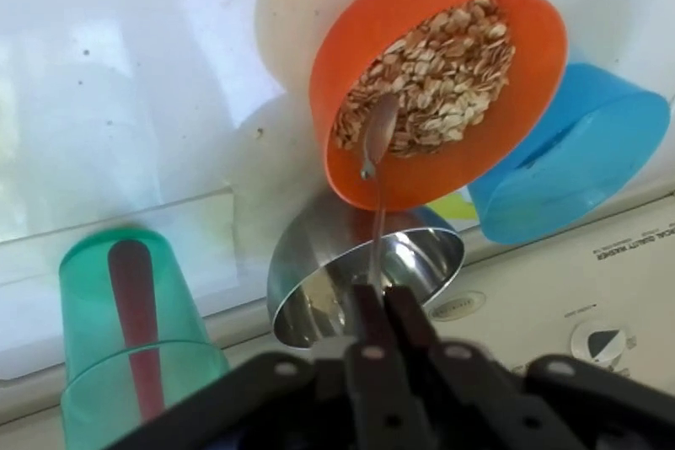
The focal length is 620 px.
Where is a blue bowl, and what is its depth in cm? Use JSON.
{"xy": [586, 148], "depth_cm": 39.9}
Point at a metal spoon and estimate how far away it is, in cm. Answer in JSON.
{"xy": [384, 110], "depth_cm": 29.8}
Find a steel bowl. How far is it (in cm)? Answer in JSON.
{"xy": [321, 251], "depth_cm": 32.1}
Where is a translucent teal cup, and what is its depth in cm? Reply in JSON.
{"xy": [145, 359], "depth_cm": 28.3}
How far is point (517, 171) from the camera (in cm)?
41.9
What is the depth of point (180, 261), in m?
0.375
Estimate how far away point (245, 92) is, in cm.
28.9
